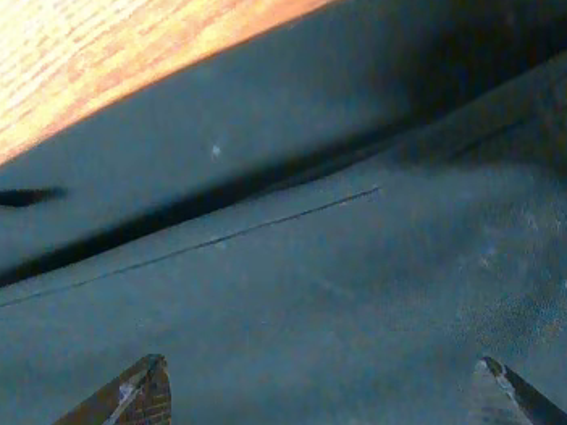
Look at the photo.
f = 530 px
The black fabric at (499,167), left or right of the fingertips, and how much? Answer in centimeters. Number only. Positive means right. 6.4
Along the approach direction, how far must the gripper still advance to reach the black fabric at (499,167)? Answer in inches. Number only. 4.2
